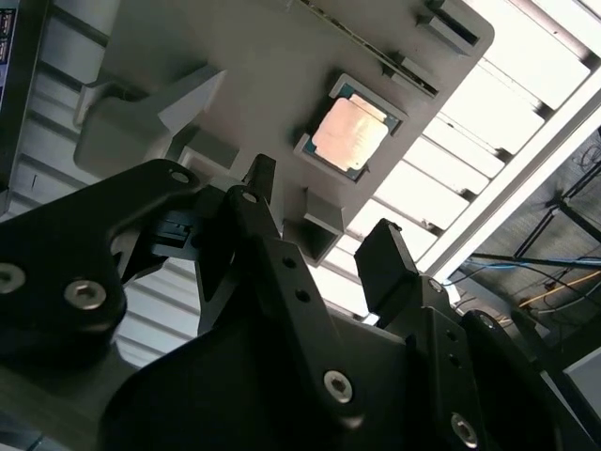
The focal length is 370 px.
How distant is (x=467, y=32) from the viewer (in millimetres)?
219

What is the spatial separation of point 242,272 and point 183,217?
2.4 cm

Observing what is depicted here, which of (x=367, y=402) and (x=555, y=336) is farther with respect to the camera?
(x=555, y=336)

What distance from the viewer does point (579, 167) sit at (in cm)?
115.4

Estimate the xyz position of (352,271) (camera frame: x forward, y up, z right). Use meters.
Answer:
(0.345, -0.044, 0.050)

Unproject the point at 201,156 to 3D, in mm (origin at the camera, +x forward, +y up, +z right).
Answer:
(245, 44, -64)

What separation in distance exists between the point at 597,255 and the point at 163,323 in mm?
1527

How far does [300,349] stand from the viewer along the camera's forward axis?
6.5 cm

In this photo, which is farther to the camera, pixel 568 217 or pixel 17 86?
pixel 568 217

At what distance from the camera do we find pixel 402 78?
23.1 centimetres

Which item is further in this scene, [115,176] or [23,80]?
[23,80]

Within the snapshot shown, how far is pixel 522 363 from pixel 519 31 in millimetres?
237

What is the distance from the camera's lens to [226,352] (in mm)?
69

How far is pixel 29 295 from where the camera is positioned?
57 mm

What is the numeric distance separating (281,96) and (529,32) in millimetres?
170

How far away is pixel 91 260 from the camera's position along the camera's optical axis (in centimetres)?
6.8

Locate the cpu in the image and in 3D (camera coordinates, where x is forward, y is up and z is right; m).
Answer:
(348, 134), at (0.259, 0.062, 0.035)

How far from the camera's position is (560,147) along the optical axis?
280 mm
